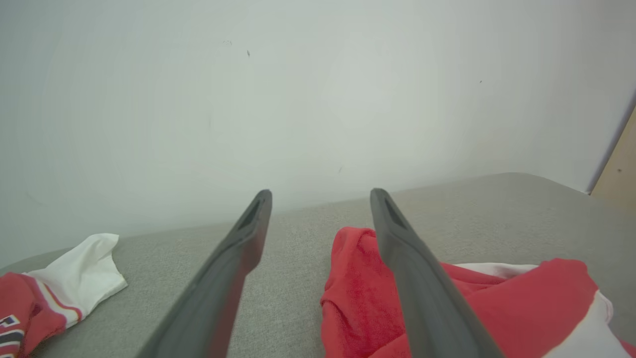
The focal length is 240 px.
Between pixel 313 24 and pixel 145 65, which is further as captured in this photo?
pixel 313 24

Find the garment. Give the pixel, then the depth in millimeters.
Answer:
[504, 312], 171 millimeters

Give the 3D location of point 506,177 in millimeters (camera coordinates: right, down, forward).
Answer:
(431, 11, 552)

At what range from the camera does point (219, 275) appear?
0.066 m

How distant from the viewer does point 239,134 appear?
0.468 m

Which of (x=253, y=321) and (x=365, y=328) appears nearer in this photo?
(x=365, y=328)

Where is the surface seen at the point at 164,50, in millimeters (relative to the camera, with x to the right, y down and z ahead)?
(-251, -198, 385)

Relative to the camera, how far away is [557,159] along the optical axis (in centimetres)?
84.2

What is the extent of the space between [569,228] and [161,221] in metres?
0.698

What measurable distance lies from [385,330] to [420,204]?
272mm

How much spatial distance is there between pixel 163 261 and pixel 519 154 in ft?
3.182

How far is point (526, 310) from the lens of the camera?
6.68 inches

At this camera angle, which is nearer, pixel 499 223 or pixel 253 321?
pixel 253 321

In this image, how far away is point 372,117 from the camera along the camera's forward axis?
1.797ft

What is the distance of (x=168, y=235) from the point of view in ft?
1.142

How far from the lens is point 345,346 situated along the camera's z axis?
0.563 ft

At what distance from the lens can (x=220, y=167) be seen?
1.569 ft

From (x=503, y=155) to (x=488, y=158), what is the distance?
6.3 cm
